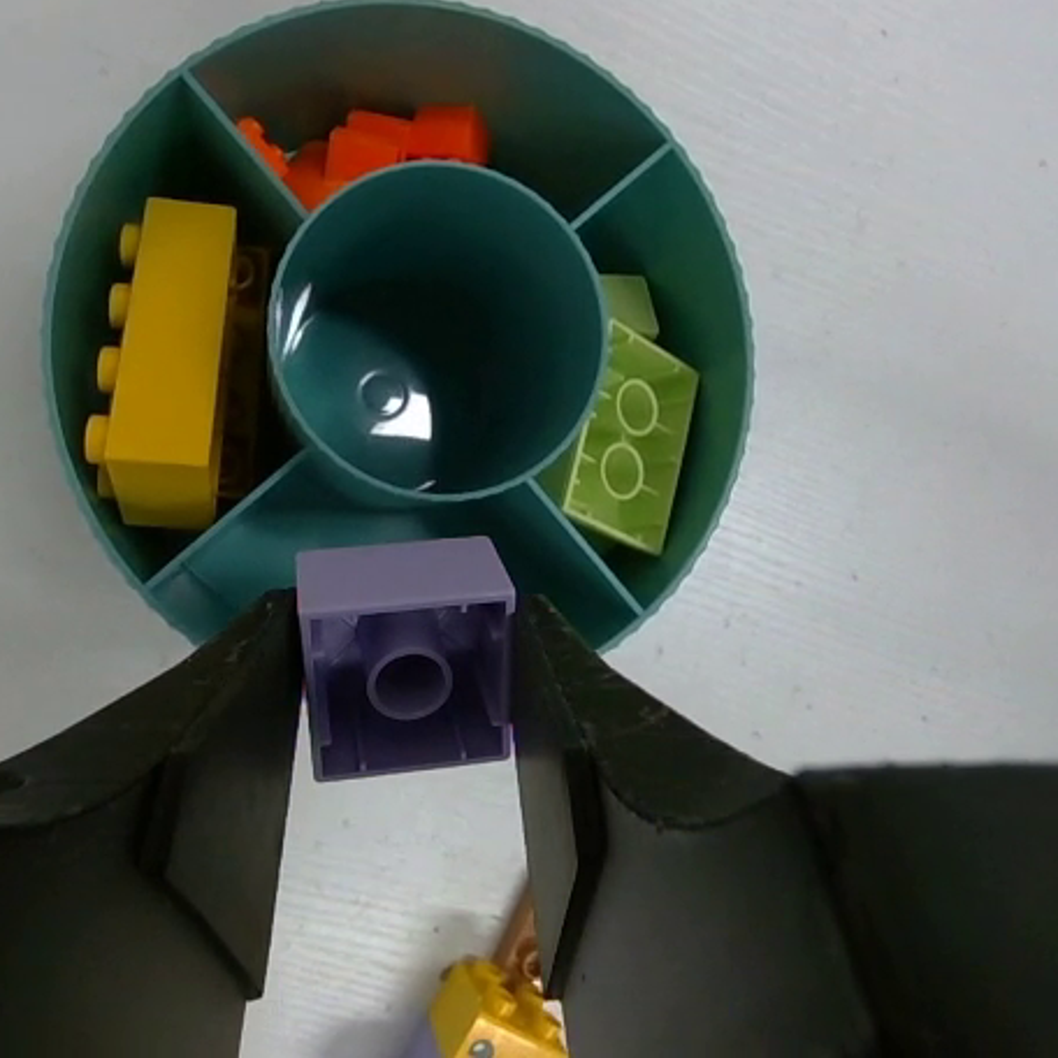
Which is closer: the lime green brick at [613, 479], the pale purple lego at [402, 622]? The pale purple lego.
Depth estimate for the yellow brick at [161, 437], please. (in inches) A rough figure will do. Approximately 7 in.
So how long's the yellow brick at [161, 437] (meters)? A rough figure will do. Approximately 0.07 m.
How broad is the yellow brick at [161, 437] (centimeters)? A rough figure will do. Approximately 2 cm.
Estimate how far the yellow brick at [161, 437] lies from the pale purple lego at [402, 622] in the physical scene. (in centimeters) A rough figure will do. Approximately 7 cm.
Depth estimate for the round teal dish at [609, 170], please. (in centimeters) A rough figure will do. Approximately 21 cm.
